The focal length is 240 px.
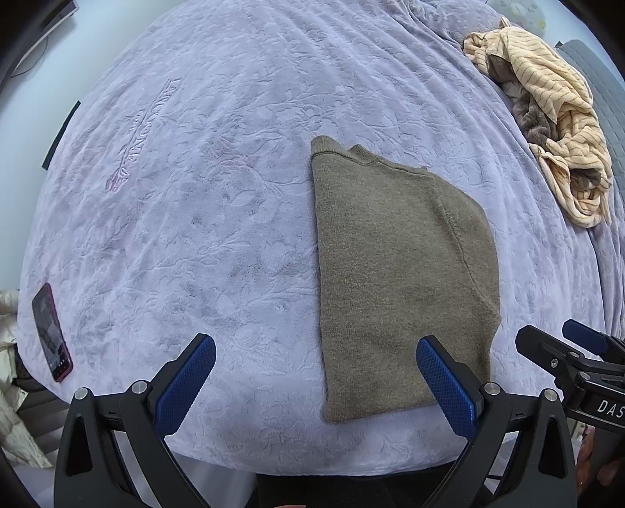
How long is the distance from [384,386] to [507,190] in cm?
38.8

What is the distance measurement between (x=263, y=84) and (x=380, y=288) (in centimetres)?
35.2

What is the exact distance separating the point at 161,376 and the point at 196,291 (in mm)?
186

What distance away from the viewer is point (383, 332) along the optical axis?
243 millimetres

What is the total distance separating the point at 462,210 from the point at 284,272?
0.749 feet

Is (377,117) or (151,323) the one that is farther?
(377,117)

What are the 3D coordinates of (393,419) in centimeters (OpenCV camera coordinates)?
(9.0, 17.5, 22.2)

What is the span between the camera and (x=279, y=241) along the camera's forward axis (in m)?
0.262

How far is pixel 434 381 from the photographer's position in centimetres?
8.8

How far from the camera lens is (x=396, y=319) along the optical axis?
244 millimetres

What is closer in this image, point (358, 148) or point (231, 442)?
point (231, 442)

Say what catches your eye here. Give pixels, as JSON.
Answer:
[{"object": "phone", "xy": [50, 333]}, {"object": "striped cloth", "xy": [554, 117]}]

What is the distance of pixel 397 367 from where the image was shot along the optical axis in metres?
0.234

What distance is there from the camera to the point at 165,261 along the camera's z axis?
24.6cm

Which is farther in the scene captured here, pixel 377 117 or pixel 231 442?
pixel 377 117

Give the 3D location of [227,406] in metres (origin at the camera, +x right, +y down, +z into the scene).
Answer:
(-0.094, 0.153, 0.217)

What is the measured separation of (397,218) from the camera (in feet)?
0.885

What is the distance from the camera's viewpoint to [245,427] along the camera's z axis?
21.2 centimetres
